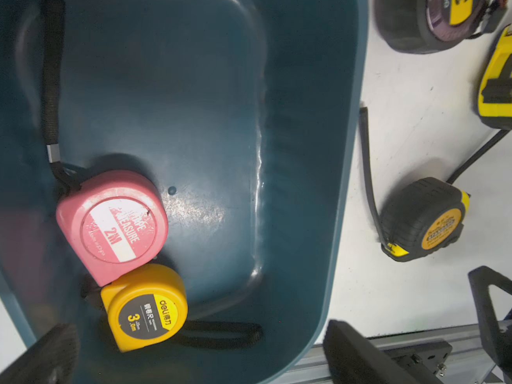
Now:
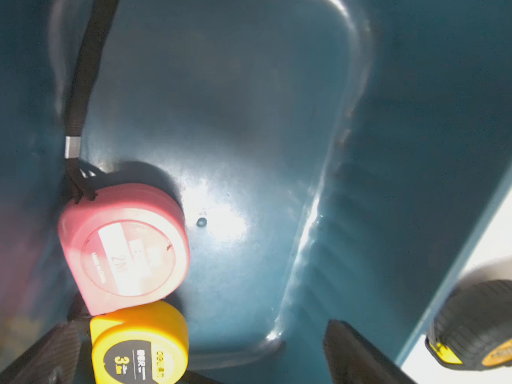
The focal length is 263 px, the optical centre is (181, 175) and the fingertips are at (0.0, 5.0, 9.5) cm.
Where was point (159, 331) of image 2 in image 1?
[157, 284]
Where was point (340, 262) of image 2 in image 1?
[286, 194]
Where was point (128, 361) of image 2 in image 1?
[139, 317]
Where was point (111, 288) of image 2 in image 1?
[110, 258]
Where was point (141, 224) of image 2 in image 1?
[122, 199]
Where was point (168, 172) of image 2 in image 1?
[136, 155]
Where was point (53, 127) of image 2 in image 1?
[35, 141]
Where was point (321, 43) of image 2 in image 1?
[226, 28]
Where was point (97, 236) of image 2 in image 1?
[90, 217]
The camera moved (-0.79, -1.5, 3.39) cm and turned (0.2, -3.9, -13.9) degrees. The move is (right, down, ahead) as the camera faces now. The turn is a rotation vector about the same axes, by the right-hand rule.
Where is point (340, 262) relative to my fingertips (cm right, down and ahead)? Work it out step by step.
Same point in image 1: (286, 194)
Lens distortion: small
Corrected for the turn = (286, 194) rotated by (-0.2, 3.9, 13.9) degrees = (299, 223)
Shift in x = 299 - 340 = -41 px
Pixels from centre = 299 - 181 = 118 px
Depth = (focal length * move right - pixels from centre * move ahead) / shift = (263 * (-0.79) - 118 * 3.39) / (-41) = (-207.77 - 400.02) / (-41) = -607.79 / (-41) = 14.8 cm
Right of the camera ~ 8.9 cm
Down from the camera ~ 4.6 cm
Offset = (right, down, depth) - fingertips = (8.9, 4.6, 14.8) - (0.0, 5.0, 9.5) = (8.9, -0.4, 5.3) cm
Between the fingers? no
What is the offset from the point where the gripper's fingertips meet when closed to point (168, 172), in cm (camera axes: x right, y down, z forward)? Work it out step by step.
Same point in image 1: (136, 155)
Lens distortion: small, but non-square pixels can throw off triangulation
Depth by eye ~ 13.8 cm
Right of the camera = (x - centre x) * depth / focal length = (168 - 181) * 13.8 / 263 = -0.7 cm
Down from the camera = (y - centre y) * depth / focal length = (172 - 175) * 13.8 / 263 = -0.2 cm
Offset = (right, down, depth) - fingertips = (-0.7, -0.2, 13.8) - (0.0, 5.0, 9.5) = (-0.7, -5.2, 4.3) cm
Between the fingers? no
